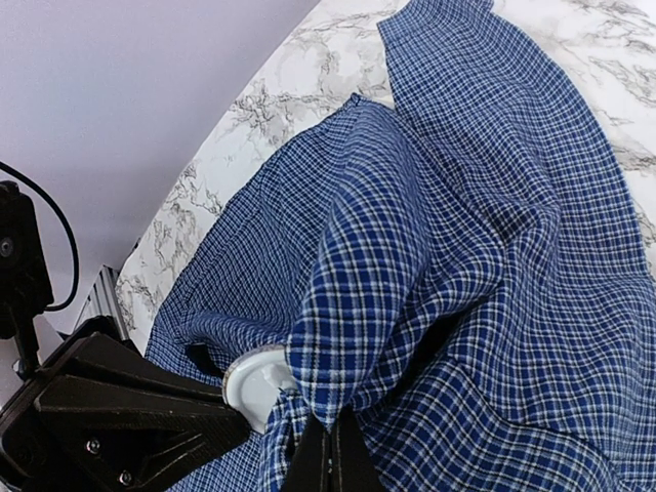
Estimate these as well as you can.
What's the extra depth of the surface at column 87, row 207 beyond the surface at column 477, row 281?
[A] 31.5 centimetres
[B] 50.6 centimetres
[C] 81.3 centimetres
[D] 130.6 centimetres
A
Depth of the brooch seen at column 253, row 381 from the viewer?
[A] 10.2 centimetres
[B] 21.9 centimetres
A
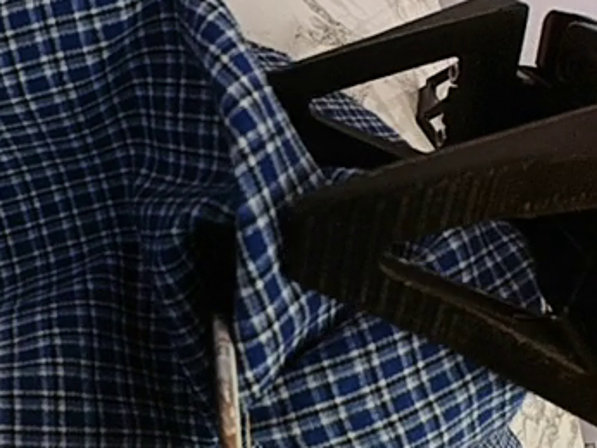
Depth of the brooch seen at column 228, row 409 from the viewer?
[A] 8.9 centimetres
[B] 4.1 centimetres
A
